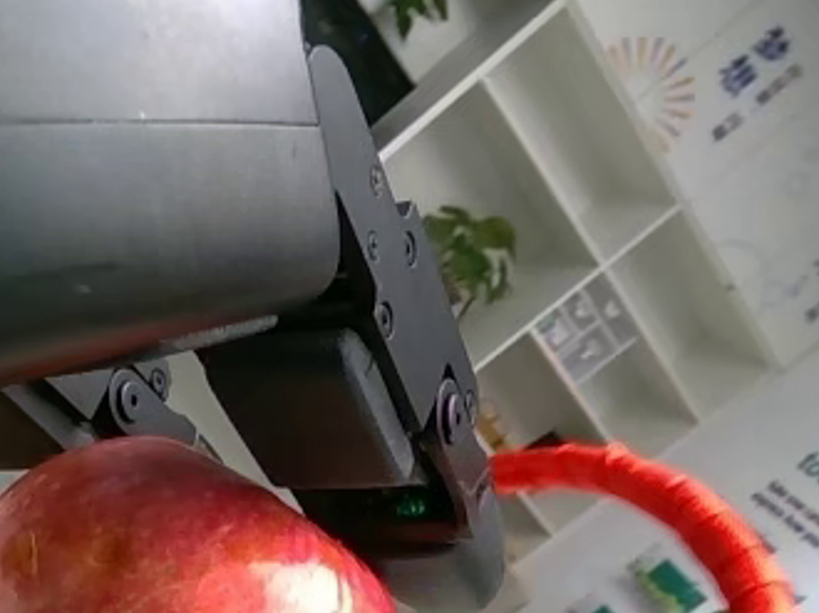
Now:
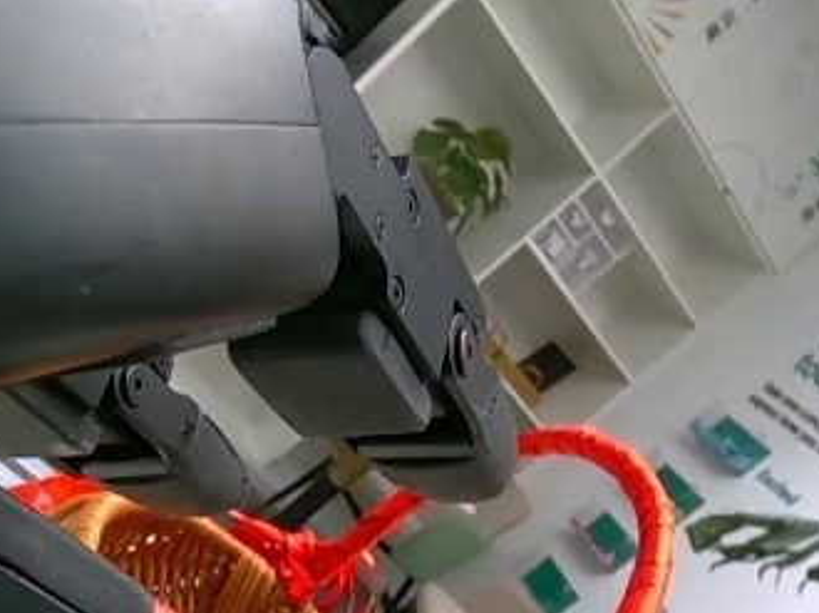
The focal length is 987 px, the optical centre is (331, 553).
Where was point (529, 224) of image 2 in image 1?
[533, 313]
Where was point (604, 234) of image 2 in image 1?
[607, 325]
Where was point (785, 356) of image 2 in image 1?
[789, 454]
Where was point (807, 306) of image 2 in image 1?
[812, 405]
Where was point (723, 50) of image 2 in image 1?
[729, 151]
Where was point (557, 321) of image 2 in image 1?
[558, 410]
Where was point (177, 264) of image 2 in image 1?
on the gripper
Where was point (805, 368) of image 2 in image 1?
[809, 467]
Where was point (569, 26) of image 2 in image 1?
[577, 121]
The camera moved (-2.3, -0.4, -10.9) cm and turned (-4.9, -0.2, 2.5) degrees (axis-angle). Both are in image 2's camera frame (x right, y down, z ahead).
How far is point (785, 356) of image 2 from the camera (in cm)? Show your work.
Match in image 1: (789, 454)
Lens distortion: small
Without the rotation = (789, 454) rotated by (4.9, 0.2, -2.5) degrees = (793, 347)
Disparity in y = 347 - 356 = -9 px, too small to triangulate
Depth by eye ≈ 345.4 cm
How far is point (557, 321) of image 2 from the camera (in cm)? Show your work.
Match in image 1: (558, 410)
Lens distortion: small
Without the rotation = (558, 410) rotated by (4.9, 0.2, -2.5) degrees = (557, 312)
Disparity in y = 312 - 321 = -9 px, too small to triangulate
Depth by eye ≈ 407.1 cm
